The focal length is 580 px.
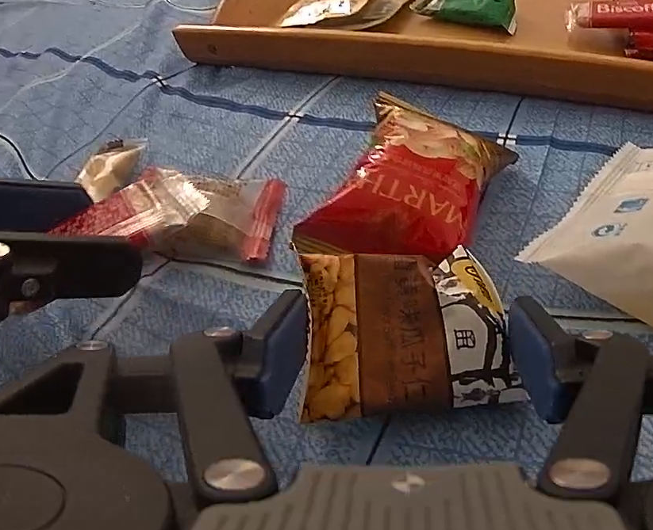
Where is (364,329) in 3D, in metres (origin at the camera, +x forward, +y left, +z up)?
(0.144, -0.009, -0.016)

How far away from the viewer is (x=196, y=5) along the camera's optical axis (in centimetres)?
43.8

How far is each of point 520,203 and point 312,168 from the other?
9.2 centimetres

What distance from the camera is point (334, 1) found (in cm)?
36.1

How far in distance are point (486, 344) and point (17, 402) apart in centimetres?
10.5

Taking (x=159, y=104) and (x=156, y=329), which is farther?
(x=159, y=104)

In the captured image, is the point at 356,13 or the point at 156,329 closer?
the point at 156,329

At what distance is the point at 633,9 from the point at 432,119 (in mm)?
168

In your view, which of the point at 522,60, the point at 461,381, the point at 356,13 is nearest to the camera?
the point at 461,381

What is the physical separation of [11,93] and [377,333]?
1.190 feet

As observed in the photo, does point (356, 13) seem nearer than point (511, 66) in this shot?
No

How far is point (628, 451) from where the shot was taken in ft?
0.20

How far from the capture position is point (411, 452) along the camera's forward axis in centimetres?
14.8

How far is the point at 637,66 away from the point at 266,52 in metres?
0.21

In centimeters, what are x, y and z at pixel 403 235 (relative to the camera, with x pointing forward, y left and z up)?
(18.9, -2.5, 0.9)

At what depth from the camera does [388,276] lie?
147mm

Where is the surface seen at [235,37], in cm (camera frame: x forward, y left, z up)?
(33.4, 5.7, 13.3)

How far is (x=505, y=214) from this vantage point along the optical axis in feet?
0.71

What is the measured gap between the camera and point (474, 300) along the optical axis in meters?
0.14

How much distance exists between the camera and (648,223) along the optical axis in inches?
6.52

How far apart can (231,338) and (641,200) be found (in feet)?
0.48

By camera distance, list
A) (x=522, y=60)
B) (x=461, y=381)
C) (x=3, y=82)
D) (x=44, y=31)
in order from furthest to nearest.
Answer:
(x=44, y=31) → (x=3, y=82) → (x=522, y=60) → (x=461, y=381)

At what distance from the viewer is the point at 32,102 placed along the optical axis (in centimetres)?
35.1
